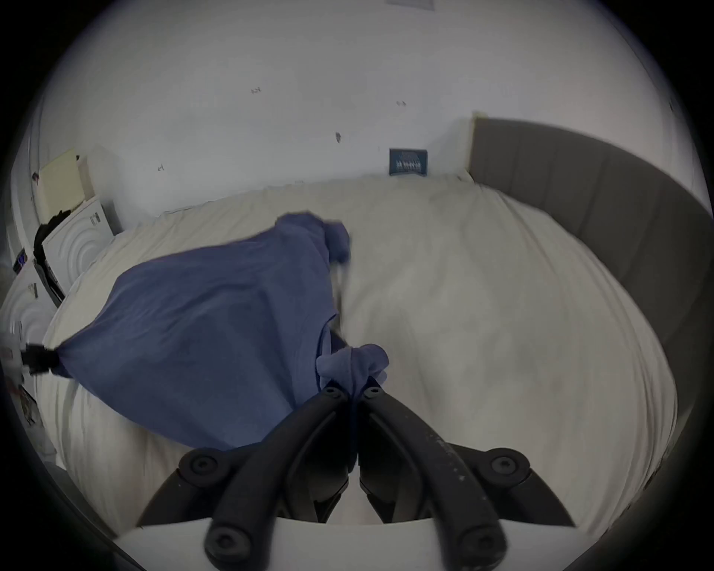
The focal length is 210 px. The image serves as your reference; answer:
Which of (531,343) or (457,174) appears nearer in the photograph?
(531,343)

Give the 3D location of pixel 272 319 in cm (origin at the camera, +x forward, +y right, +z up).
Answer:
(22.7, -9.7, -3.8)

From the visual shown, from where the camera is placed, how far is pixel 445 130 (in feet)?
2.413

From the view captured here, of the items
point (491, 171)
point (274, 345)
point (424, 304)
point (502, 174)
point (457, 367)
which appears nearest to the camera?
point (457, 367)

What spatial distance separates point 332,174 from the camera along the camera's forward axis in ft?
2.839

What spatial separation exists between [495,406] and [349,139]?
0.980m

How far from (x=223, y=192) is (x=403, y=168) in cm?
88.3

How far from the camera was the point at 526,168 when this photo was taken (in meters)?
0.424

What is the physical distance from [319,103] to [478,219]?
78.1 centimetres

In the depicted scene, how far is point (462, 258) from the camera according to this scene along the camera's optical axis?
30.4cm

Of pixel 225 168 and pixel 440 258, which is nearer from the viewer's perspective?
pixel 440 258

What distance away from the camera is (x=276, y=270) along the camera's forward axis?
0.888 ft

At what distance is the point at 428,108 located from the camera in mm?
672

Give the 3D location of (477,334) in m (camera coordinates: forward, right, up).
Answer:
(0.208, 0.135, -0.054)

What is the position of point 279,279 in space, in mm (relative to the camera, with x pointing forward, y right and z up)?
(259, -100, 9)

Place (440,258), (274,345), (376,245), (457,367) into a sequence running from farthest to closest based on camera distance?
(376,245) > (440,258) > (274,345) > (457,367)

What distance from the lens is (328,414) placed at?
0.239ft

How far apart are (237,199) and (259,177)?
0.703 feet

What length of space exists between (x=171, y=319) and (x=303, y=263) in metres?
0.219

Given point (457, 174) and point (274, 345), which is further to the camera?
point (457, 174)

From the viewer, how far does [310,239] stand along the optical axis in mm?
289

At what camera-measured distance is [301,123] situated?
0.702 meters

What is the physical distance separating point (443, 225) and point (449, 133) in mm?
722
